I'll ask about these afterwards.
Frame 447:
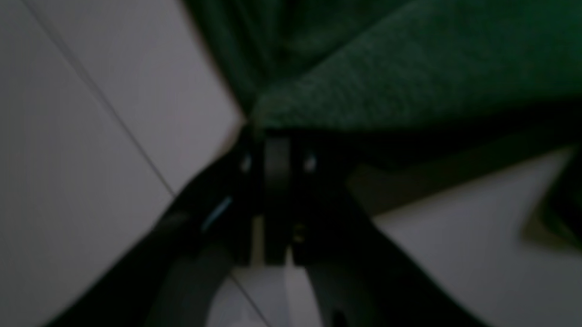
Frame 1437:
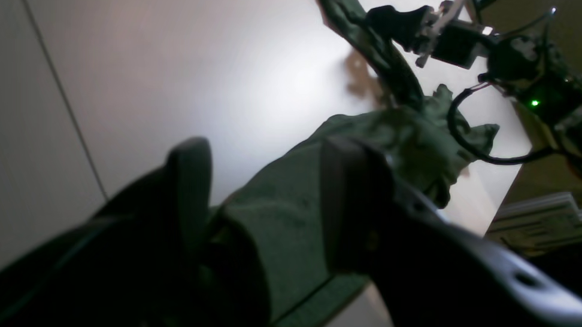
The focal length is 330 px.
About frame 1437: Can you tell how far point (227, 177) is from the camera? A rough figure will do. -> 256 mm
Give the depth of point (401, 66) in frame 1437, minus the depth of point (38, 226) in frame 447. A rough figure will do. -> 382 mm
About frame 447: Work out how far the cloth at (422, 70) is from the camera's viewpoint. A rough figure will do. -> 150 mm
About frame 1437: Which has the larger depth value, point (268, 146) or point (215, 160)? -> Point (268, 146)
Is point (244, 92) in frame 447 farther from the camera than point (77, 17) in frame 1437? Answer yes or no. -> No
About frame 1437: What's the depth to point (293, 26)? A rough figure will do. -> 399 mm
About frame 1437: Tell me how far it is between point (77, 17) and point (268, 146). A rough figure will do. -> 171 mm
